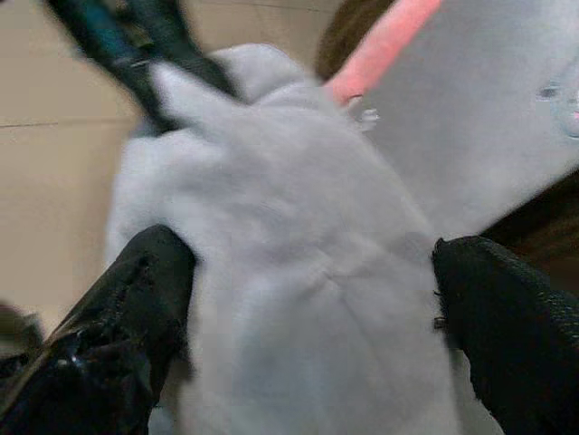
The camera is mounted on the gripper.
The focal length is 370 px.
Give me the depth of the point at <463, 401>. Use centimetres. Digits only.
8.3
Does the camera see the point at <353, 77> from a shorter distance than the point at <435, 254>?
No
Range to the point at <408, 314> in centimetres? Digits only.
9.0
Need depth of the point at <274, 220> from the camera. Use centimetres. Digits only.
8.5
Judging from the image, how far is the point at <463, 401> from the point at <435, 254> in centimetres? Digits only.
3.6
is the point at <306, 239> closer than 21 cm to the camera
Yes
